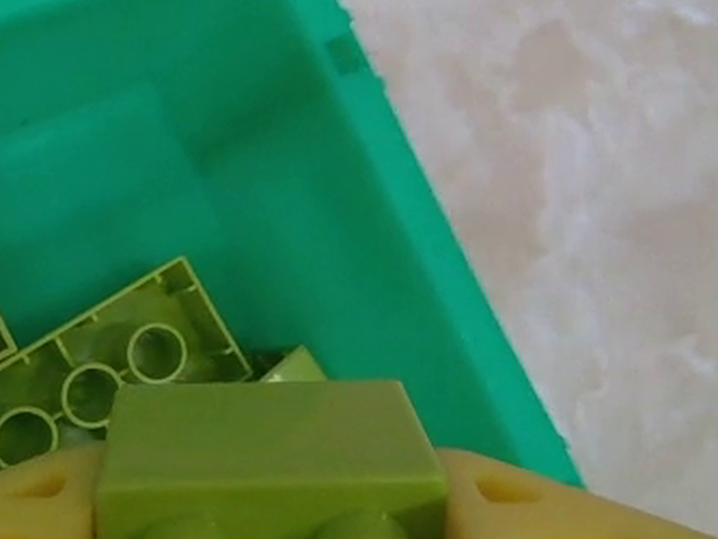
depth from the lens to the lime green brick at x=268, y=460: 7.9 cm
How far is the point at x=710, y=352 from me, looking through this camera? 29.0 cm
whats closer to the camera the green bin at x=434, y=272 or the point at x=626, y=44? the green bin at x=434, y=272
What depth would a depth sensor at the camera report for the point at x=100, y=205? 20.0 cm
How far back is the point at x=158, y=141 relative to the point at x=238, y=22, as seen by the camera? 4.9 cm
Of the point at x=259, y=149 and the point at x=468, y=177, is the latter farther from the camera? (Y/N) Y
